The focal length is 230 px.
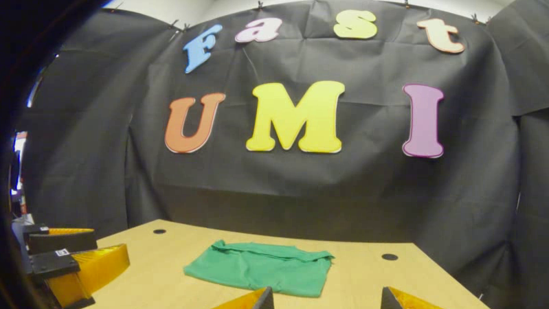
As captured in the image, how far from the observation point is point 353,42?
83.0cm

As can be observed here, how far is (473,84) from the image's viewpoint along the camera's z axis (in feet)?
1.949

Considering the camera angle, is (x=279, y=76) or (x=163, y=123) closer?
(x=279, y=76)

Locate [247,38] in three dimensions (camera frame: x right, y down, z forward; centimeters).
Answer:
(-18.1, -68.6, 98.7)

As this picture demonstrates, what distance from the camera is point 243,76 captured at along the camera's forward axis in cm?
92.1

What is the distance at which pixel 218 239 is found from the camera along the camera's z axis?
2.310ft

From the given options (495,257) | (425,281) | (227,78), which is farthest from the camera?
(227,78)

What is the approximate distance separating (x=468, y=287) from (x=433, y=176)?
543 millimetres

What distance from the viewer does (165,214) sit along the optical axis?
91.0 cm

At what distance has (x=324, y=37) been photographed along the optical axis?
2.882ft

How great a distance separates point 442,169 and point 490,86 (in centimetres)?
53.4

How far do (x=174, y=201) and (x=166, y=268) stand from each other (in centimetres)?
44.6

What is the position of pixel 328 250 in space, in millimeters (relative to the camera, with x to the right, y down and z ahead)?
(159, 338, 613)

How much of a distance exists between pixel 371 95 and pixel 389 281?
697mm

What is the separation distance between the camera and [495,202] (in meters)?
0.468

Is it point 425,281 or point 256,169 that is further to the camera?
point 256,169

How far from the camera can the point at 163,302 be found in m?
0.318

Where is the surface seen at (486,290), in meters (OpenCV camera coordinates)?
(0.795, 0.563, 0.378)

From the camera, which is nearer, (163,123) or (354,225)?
(354,225)

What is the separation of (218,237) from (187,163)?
367 millimetres

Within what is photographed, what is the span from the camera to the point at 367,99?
730mm

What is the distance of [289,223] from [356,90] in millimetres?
609

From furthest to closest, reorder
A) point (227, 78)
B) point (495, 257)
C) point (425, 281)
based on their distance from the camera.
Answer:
point (227, 78) > point (495, 257) > point (425, 281)
